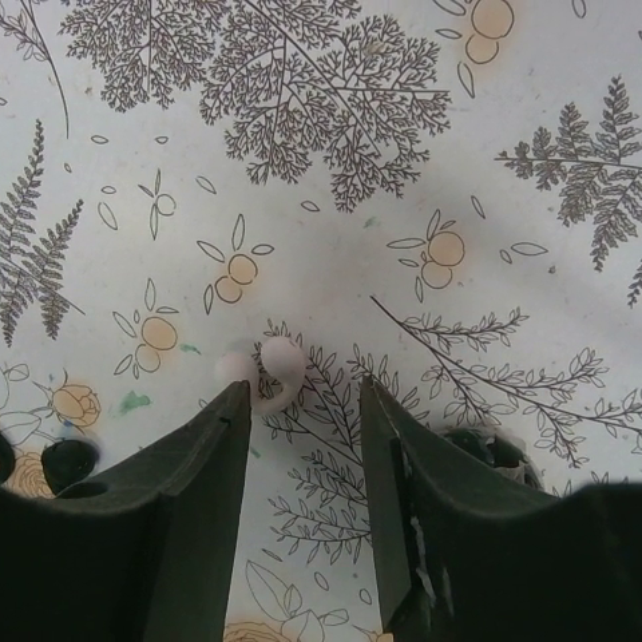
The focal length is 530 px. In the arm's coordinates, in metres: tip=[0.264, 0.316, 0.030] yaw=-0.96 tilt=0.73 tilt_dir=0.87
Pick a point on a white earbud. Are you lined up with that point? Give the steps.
White earbud: at (284, 360)
Where the gripper would land, going straight down: (316, 380)
Offset right in the picture ≈ -0.010 m
Offset up in the picture ≈ 0.007 m
Picture right, in the arm's axes = (cos(yaw), sin(yaw)) = (cos(-0.96), sin(-0.96)) = (0.574, -0.819)
Picture up, in the arm's axes = (-sin(yaw), cos(yaw)) = (0.819, 0.574)
Move = offset right * picture right + offset up * picture up = -0.010 * (0.574, -0.819) + 0.007 * (0.819, 0.574) = (0.000, 0.012) m
Target = tip + move = (0.264, 0.316) + (0.000, 0.012) = (0.264, 0.328) m
Length of the move = sqrt(0.000^2 + 0.012^2) = 0.012 m
Lined up (within 0.02 m)? 0.012 < 0.02, so yes
